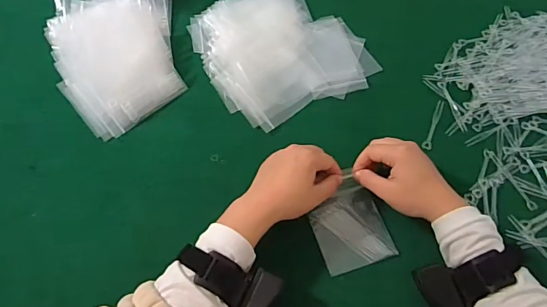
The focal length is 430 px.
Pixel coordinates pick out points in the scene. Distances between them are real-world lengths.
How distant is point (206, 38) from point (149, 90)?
121 mm

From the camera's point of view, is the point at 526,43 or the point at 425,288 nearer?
the point at 425,288

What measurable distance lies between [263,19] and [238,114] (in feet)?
0.564

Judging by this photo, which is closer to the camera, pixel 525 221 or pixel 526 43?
pixel 525 221

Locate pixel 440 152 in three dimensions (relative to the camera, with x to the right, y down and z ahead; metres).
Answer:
(0.215, -0.001, 0.551)

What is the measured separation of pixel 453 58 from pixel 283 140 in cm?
29.4

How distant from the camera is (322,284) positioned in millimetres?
463

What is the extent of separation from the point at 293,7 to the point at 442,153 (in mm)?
320

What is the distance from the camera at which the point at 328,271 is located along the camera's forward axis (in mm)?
471

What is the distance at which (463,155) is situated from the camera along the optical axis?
1.797 feet

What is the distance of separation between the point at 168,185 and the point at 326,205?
19.7 centimetres

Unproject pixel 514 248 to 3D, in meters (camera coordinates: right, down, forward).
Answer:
(0.243, 0.096, 0.432)

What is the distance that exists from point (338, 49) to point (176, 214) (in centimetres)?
33.6

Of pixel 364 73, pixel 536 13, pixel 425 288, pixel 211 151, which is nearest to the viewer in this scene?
pixel 425 288

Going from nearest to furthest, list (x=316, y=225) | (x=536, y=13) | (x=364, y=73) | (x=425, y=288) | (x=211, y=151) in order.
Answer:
(x=425, y=288)
(x=316, y=225)
(x=211, y=151)
(x=364, y=73)
(x=536, y=13)

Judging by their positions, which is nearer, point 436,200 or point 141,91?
point 436,200

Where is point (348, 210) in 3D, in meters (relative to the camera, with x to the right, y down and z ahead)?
(0.089, 0.067, 0.504)

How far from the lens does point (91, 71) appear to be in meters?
0.554

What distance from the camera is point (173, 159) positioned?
0.547 m

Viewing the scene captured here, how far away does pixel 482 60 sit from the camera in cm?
62.7

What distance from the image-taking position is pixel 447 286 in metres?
0.427

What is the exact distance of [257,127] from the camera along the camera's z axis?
22.18 inches

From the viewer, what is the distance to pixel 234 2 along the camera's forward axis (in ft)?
2.180
